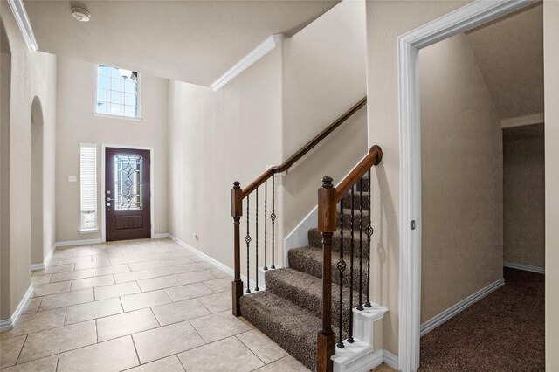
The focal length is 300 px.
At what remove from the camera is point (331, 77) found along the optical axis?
3266 millimetres

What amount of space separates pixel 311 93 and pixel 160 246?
14.2 ft

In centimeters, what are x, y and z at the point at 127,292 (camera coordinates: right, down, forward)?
(-168, 118, 327)

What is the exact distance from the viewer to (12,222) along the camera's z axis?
2.51m

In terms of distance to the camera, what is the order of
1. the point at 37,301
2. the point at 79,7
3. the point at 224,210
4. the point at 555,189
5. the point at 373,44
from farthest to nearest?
1. the point at 224,210
2. the point at 37,301
3. the point at 79,7
4. the point at 373,44
5. the point at 555,189

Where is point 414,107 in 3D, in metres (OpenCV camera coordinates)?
(0.86, -0.50, 1.89)

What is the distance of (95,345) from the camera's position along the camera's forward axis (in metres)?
2.20

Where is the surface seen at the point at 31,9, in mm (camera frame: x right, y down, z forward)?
(-2059, -1471, 2471)

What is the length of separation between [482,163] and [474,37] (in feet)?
3.88

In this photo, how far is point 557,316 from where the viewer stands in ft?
4.17

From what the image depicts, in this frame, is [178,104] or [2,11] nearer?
[2,11]

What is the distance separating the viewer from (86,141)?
599 cm

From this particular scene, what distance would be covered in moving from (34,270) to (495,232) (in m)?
5.77

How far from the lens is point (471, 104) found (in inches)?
111

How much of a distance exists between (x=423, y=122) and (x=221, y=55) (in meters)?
2.29

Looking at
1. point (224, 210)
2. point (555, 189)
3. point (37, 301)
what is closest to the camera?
point (555, 189)

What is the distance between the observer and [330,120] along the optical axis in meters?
3.24

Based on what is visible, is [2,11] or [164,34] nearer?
[2,11]

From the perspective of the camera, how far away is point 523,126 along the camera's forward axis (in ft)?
10.6

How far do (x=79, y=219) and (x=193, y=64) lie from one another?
4.33 meters

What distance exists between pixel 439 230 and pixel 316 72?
1946mm

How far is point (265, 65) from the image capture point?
10.5ft
